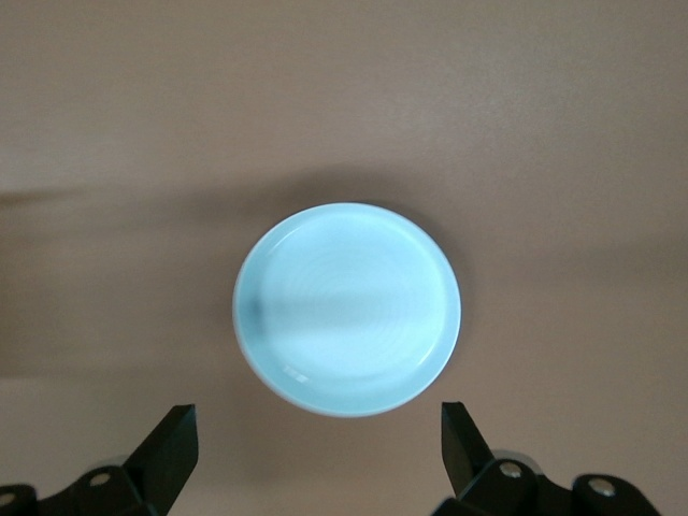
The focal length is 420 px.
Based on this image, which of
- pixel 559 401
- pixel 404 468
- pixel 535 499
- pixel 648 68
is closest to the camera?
pixel 535 499

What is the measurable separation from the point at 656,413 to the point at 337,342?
286 millimetres

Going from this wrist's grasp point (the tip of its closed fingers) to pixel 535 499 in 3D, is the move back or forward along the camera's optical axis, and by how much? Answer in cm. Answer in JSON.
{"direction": "back", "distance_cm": 6.8}

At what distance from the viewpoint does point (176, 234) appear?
1.151 feet

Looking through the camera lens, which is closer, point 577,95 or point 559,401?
point 577,95

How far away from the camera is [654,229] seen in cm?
32.4

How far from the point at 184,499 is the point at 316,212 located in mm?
323

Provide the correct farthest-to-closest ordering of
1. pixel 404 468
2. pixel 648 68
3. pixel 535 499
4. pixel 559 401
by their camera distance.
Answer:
pixel 404 468 → pixel 559 401 → pixel 648 68 → pixel 535 499

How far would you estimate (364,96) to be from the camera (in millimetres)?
315

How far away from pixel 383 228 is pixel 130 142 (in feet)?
0.708

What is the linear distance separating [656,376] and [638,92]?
23.4 centimetres

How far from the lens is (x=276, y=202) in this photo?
13.36 inches

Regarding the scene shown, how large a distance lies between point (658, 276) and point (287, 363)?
1.031 ft

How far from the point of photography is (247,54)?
1.027ft

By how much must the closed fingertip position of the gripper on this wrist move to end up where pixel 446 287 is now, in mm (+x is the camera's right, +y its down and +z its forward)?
(92, -37, 174)

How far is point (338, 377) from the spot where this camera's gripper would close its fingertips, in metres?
0.208

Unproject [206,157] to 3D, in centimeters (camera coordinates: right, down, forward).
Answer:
(-11.2, -8.2, 33.3)

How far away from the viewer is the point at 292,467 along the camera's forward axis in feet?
1.307

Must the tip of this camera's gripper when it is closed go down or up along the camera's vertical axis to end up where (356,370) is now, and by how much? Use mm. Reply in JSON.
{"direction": "down", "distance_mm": 37}

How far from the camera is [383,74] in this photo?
31.0cm

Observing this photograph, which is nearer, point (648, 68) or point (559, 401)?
point (648, 68)

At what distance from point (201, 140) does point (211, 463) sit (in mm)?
304

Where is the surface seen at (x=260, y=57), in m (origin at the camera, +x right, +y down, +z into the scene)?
(-0.065, -0.153, 0.313)

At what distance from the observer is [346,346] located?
14.25 inches

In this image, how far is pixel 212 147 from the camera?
13.05 inches

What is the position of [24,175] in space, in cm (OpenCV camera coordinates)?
(-27.2, -7.1, 34.7)

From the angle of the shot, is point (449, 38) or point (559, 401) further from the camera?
point (559, 401)
